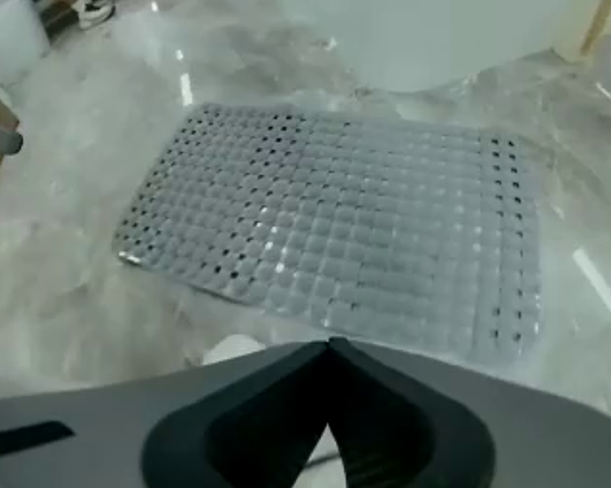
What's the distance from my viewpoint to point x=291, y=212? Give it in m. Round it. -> 0.42 m or so.
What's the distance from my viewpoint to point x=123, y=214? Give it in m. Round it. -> 0.50 m or so.
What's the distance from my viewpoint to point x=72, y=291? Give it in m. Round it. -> 0.46 m or so.
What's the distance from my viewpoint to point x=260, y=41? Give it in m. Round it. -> 0.65 m or so.
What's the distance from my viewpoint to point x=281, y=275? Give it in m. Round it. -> 0.39 m or so.
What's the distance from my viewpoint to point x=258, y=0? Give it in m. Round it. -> 0.80 m or so.
